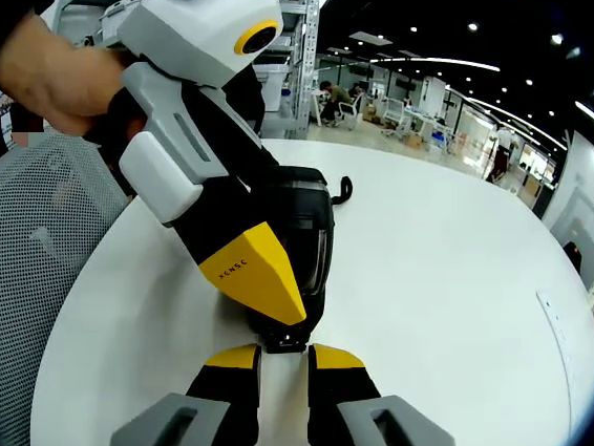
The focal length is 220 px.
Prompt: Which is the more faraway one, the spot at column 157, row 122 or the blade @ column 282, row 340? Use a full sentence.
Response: Of the spot at column 157, row 122 and the blade @ column 282, row 340, the one with the larger depth is the blade @ column 282, row 340.

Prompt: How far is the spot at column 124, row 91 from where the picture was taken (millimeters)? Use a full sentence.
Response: Along the camera's viewing axis, the spot at column 124, row 91 is 58 millimeters out.

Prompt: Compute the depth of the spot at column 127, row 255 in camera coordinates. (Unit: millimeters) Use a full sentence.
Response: From the lens, the spot at column 127, row 255 is about 168 millimeters away.

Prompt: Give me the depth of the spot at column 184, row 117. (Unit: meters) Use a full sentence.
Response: The z-distance from the camera to the spot at column 184, row 117 is 0.076 meters.

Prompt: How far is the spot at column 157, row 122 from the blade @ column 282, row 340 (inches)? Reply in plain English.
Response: Straight-line distance, the spot at column 157, row 122 to the blade @ column 282, row 340: 5.0 inches.

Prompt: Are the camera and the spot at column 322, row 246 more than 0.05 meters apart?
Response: yep

